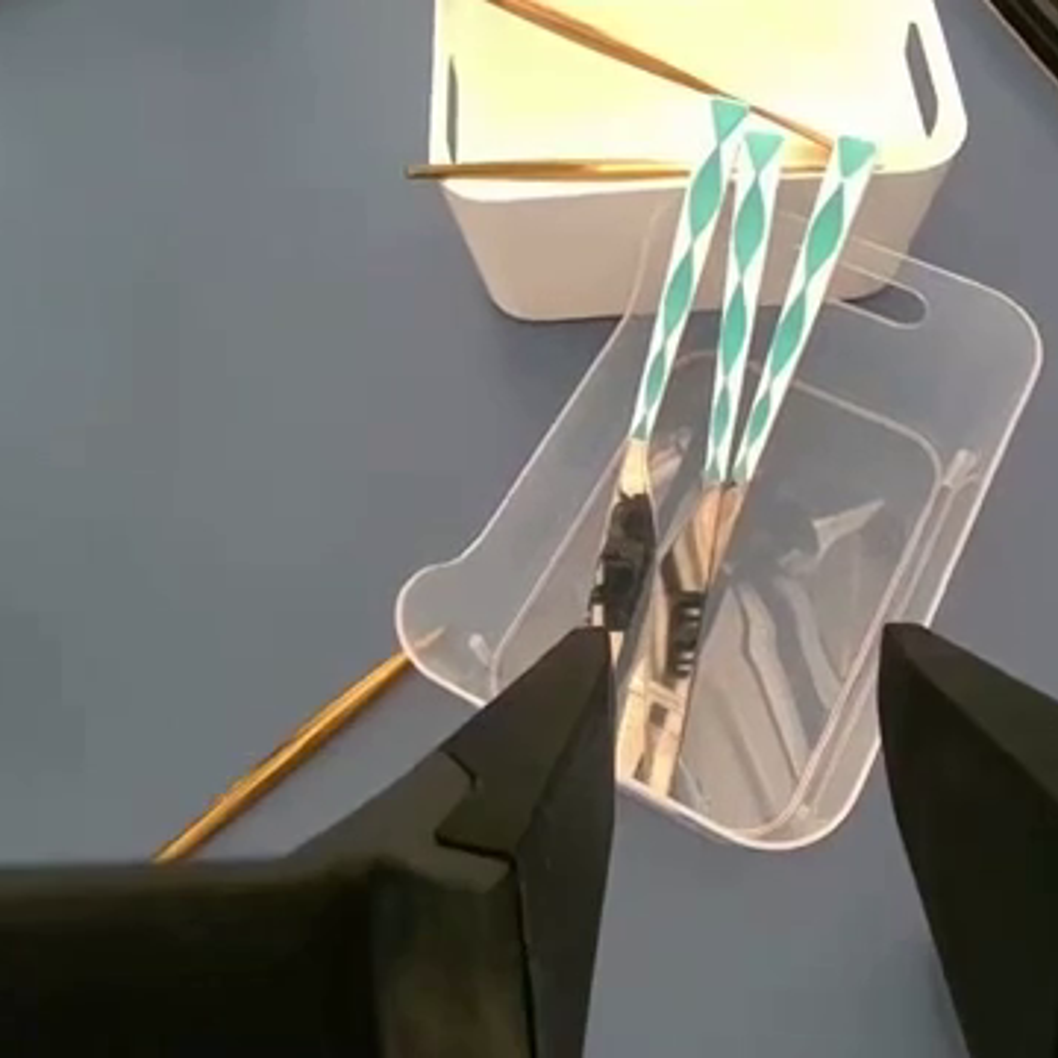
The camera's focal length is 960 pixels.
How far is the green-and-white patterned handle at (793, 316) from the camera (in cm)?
31.5
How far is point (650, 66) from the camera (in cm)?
41.1
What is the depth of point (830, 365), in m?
0.386
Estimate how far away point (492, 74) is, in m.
0.397
